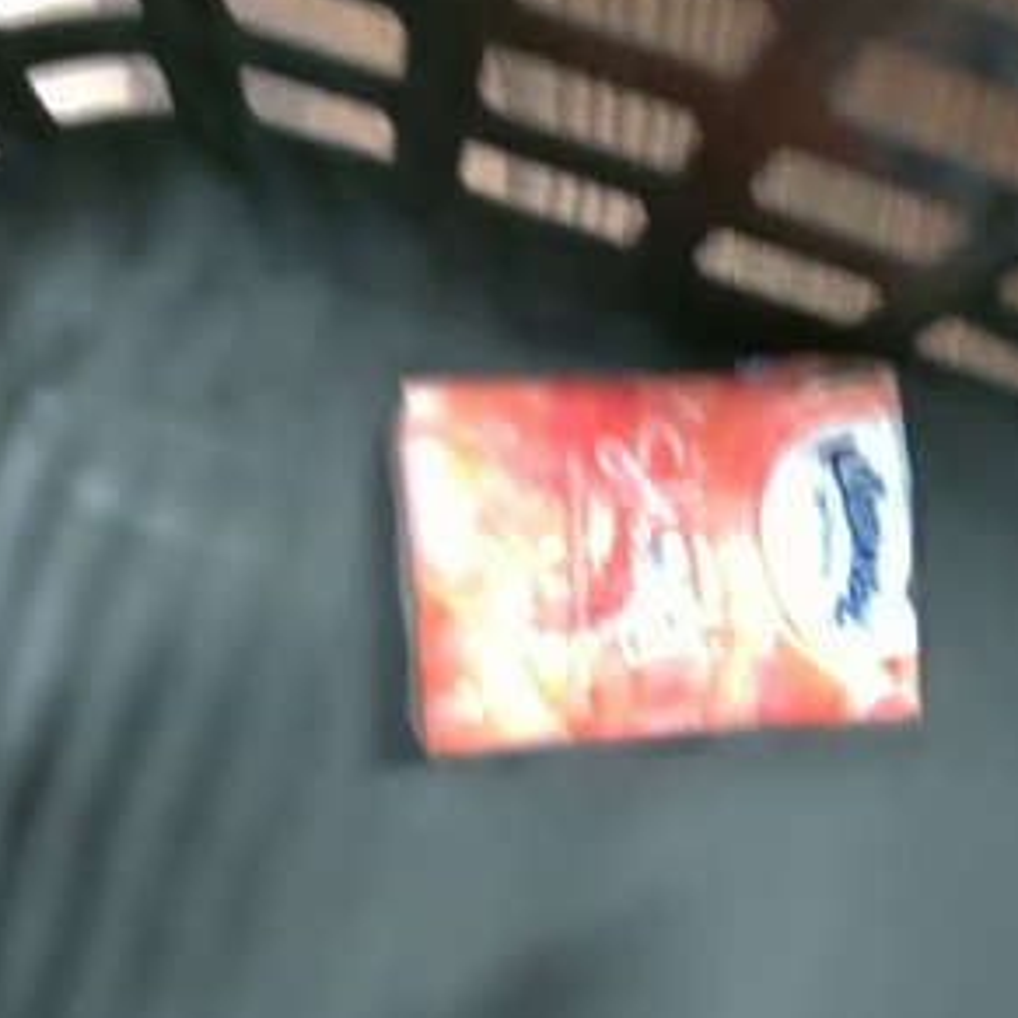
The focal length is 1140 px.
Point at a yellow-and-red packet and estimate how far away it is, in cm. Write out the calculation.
Pixel: (659, 519)
Edge pixels: (408, 568), (912, 545)
Span in pixels = √((912 − 408)² + (568 − 545)²) = 505 px
Actual span ≈ 7.2 cm
Depth = focal length × actual span ÷ span in pixels = 1140 × 7.2 ÷ 505 = 16.3 cm
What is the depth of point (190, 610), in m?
0.177
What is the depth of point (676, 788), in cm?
18.9
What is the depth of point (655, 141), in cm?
13.7
